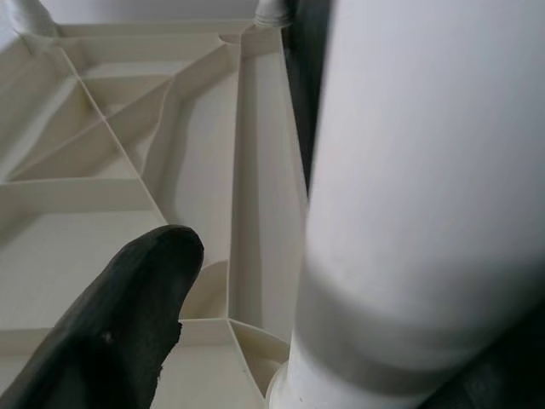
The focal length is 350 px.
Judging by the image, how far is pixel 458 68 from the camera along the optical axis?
69mm

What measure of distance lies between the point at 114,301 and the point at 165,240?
2.0cm

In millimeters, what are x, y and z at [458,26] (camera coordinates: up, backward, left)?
(35, -68, -37)

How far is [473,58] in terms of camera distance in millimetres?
67

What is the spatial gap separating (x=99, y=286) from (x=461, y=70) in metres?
0.083

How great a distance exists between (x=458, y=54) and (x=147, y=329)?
0.083m

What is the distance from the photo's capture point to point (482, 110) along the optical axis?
2.67 inches

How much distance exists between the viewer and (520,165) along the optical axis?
0.224ft

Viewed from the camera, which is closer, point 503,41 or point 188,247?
point 503,41

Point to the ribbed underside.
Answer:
[110,171]

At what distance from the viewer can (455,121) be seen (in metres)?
0.072

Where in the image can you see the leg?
(425,195)

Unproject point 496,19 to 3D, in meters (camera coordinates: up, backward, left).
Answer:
(0.034, -0.063, -0.042)

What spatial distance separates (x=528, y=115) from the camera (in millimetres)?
64

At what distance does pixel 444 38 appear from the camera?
7.0 cm

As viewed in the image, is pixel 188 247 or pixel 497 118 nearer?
pixel 497 118

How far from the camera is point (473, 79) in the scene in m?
0.068
